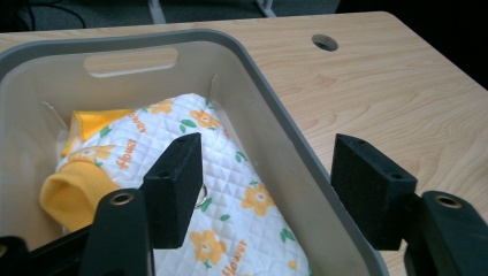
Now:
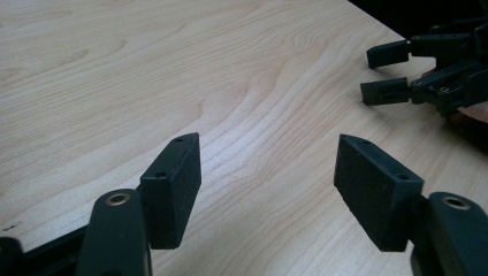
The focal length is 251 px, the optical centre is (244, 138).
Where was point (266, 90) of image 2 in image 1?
[432, 170]
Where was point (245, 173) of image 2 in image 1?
hidden
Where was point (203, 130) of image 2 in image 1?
hidden
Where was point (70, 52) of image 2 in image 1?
[308, 120]
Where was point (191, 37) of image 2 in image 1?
[375, 117]
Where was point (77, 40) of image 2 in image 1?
[310, 111]
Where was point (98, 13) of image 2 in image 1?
[316, 90]
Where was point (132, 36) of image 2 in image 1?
[339, 112]
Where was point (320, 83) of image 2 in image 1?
[472, 171]
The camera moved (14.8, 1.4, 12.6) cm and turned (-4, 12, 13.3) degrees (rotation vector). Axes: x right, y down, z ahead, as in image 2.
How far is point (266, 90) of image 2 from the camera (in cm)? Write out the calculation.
Same point in image 1: (432, 170)
Lens distortion: small
With the camera's turn undone = (432, 170) rotated by (4, -12, -13.3) degrees = (360, 117)
Shift in x = 360 - 266 = 94 px
Pixels from centre = 360 - 244 = 116 px
Depth = (focal length * move right - pixels from centre * move ahead) / shift = (251 * 14.8 - 116 * 12.6) / 94 = (3714.8 - 1461.6) / 94 = 2253.2 / 94 = 24.0 cm
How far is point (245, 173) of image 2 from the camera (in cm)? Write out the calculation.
Same point in image 1: hidden, so can't triangulate
Depth by eye: about 17.8 cm
